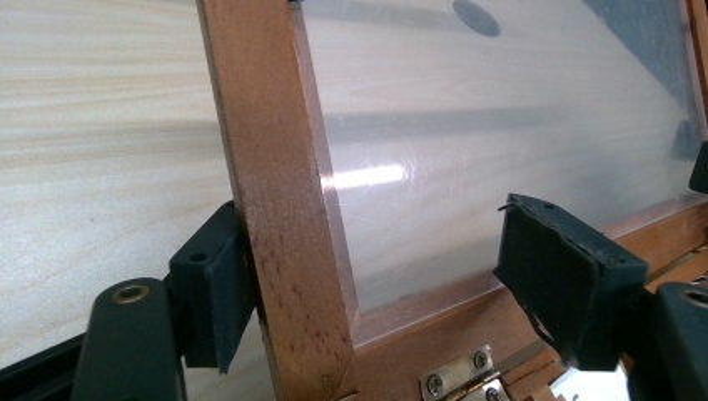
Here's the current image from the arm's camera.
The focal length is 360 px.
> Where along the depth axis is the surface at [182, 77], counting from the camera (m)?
Maybe 0.169 m.
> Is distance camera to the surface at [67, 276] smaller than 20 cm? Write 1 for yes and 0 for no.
1
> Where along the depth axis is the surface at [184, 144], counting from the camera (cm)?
Around 15.2 cm.
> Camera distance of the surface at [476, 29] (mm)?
I'd say 309 mm.
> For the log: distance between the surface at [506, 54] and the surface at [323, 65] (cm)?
approx 18.4 cm
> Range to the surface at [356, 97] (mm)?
Looks like 207 mm.
